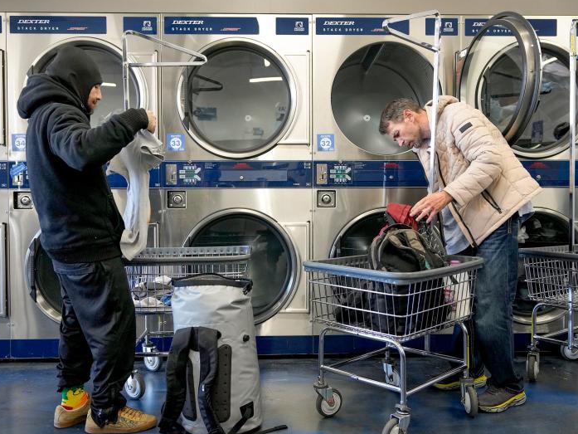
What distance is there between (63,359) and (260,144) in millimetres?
1632

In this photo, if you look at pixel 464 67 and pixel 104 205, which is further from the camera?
pixel 464 67

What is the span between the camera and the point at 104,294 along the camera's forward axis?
2158 millimetres

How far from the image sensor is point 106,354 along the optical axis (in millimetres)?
2165

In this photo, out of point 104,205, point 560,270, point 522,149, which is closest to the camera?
point 104,205

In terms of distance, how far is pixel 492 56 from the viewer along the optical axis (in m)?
3.19

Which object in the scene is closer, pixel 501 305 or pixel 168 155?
pixel 501 305

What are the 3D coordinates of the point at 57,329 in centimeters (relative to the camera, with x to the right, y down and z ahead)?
(-141, 68, 326)

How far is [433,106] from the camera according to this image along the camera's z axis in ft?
7.77

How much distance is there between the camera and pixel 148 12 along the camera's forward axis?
320 centimetres

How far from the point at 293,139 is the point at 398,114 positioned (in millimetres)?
874

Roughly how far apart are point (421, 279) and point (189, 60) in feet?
6.63

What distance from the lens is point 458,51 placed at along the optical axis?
10.6ft

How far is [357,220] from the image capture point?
10.5 ft

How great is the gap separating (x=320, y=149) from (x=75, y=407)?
1.89 metres

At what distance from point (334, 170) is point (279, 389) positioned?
1.31 m

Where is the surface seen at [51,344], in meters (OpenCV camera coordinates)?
(-1.46, 0.78, 3.28)

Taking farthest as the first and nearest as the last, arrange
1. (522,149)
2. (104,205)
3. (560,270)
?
1. (522,149)
2. (560,270)
3. (104,205)

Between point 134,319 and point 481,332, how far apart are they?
61.1 inches

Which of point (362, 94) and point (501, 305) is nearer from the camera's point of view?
point (501, 305)

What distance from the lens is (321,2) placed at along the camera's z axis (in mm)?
3189

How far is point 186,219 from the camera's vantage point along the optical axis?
10.5 ft

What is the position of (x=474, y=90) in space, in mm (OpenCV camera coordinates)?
(1143, -775, 3190)
